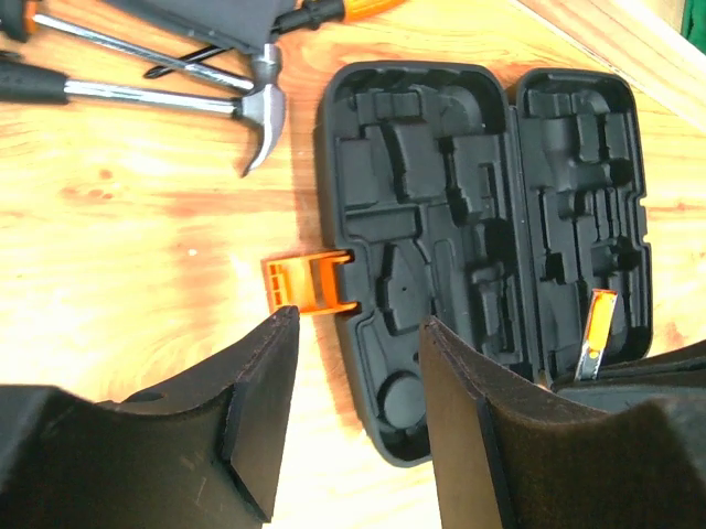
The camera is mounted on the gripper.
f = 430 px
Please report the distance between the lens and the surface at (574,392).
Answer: 227 millimeters from the camera.
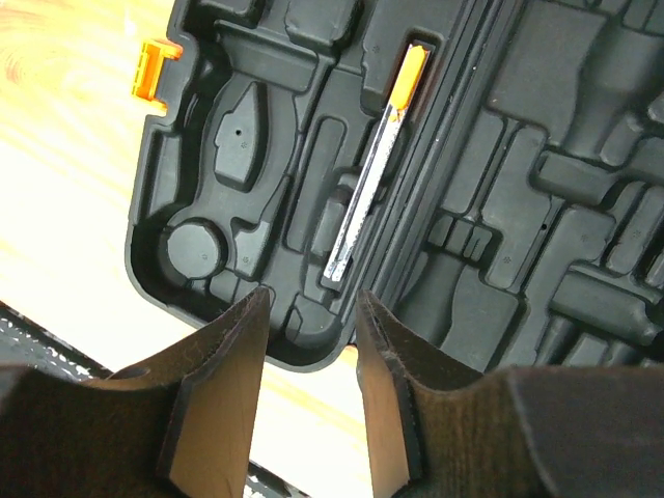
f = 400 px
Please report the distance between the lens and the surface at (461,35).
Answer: 180 millimeters from the camera.
